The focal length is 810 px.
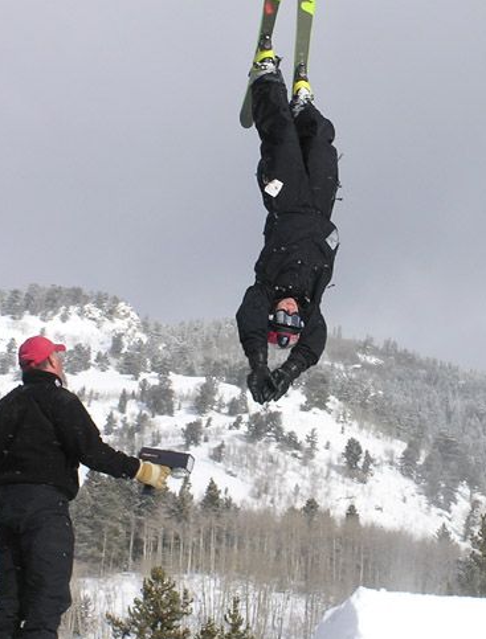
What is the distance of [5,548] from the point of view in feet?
16.7

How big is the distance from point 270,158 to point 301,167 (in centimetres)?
29

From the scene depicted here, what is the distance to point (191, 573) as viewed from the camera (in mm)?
78449

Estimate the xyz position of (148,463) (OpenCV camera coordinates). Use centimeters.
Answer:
(-61, 94, 529)

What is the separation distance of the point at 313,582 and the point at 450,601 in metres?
74.5

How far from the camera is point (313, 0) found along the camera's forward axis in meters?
8.77

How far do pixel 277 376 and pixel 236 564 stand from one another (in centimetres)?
7513

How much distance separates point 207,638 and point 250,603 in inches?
1887

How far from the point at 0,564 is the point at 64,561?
1.53 ft

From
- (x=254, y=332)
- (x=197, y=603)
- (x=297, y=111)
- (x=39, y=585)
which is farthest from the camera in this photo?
(x=197, y=603)

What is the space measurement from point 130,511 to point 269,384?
7201 centimetres

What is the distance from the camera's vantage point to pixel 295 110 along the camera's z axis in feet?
24.4

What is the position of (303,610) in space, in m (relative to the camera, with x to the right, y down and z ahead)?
(5.59, 26.75, 74.89)

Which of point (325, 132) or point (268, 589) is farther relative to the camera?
point (268, 589)

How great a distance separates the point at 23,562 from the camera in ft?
16.4

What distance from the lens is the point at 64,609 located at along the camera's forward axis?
510 cm

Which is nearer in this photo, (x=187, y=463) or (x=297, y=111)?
(x=187, y=463)

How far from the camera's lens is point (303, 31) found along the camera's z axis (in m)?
8.55

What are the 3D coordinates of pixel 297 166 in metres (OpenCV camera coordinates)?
(0.46, -1.30, 6.86)

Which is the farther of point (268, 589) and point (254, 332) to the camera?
point (268, 589)

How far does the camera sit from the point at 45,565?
4889 mm

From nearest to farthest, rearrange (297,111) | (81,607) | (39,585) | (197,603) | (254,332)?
(39,585) < (254,332) < (297,111) < (81,607) < (197,603)

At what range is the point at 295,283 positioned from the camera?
6.49m
